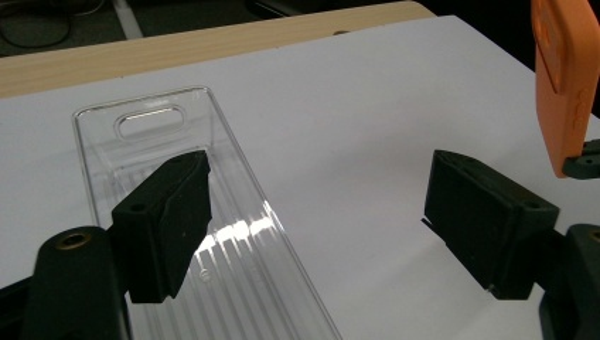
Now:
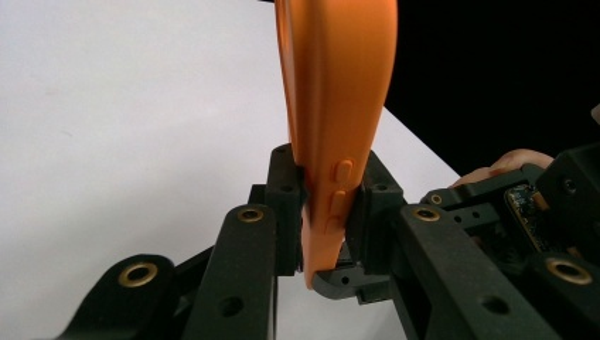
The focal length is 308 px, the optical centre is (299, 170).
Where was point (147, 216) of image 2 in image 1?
[390, 213]
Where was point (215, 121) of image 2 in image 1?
[423, 138]
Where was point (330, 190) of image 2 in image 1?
moved
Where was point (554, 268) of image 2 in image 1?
on the gripper
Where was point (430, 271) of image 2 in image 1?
on the gripper
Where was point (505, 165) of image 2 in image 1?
out of view
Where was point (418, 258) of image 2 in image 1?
on the gripper
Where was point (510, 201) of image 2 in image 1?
out of view
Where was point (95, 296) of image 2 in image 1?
on the gripper
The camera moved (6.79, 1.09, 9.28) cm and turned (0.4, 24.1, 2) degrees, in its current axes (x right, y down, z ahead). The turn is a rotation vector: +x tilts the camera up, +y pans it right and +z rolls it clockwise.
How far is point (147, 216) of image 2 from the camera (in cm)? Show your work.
In image 1: (390, 213)
Lens distortion: small
Without the rotation = (390, 213) rotated by (-0.4, -24.1, -2) degrees = (259, 213)
Shift in x = 259 − 147 = 112 px
Pixels from centre = 259 − 299 = -40 px
Depth = (focal length × move right − pixels from centre × move ahead) ÷ shift = (308 × 6.79 − (-40) × 9.28) ÷ 112 = (2091.32 − (-371.2)) ÷ 112 = 2462.52 ÷ 112 = 22.0 cm
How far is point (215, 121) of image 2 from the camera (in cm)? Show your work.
In image 1: (423, 138)
Lens distortion: small
Without the rotation = (423, 138) rotated by (-0.4, -24.1, -2) degrees = (286, 141)
Shift in x = 286 − 215 = 71 px
Pixels from centre = 286 − 299 = -13 px
Depth = (focal length × move right − pixels from centre × move ahead) ÷ shift = (308 × 6.79 − (-13) × 9.28) ÷ 71 = (2091.32 − (-120.64)) ÷ 71 = 2211.96 ÷ 71 = 31.2 cm
